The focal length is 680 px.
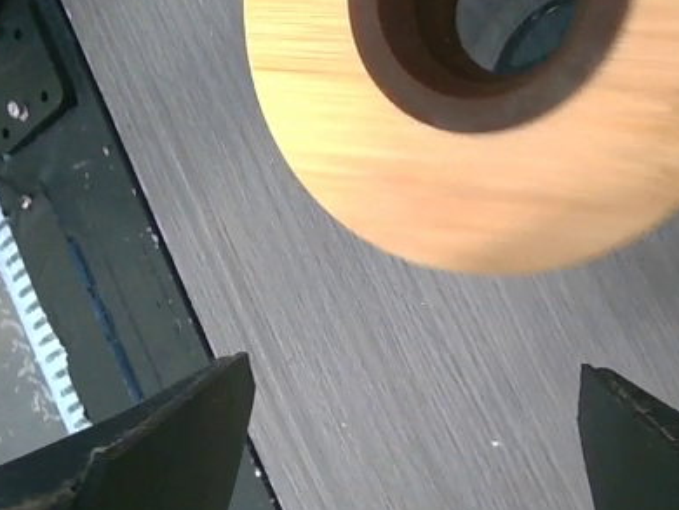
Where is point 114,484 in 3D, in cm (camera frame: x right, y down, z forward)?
(-2.9, 2.9, 8.9)

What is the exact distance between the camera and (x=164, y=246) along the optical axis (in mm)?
383

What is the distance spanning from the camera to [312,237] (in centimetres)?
33.1

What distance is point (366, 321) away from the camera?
319 millimetres

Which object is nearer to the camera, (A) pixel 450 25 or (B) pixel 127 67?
(A) pixel 450 25

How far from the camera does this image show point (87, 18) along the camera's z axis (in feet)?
1.303

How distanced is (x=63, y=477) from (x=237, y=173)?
275 mm

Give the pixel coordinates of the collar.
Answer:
(535, 54)

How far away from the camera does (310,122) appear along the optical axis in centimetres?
15.9

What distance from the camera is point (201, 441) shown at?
0.122 m

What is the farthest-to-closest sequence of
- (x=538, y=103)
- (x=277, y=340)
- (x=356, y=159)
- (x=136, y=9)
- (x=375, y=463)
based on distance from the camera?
(x=136, y=9), (x=277, y=340), (x=375, y=463), (x=356, y=159), (x=538, y=103)

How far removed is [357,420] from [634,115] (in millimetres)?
233

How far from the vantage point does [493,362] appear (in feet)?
0.943

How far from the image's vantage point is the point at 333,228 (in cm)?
32.5

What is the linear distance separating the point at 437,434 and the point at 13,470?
0.774 feet

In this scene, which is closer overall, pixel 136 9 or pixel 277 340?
pixel 277 340

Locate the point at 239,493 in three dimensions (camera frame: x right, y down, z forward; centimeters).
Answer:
(-5.3, 12.8, 36.7)

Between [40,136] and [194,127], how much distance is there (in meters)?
0.114
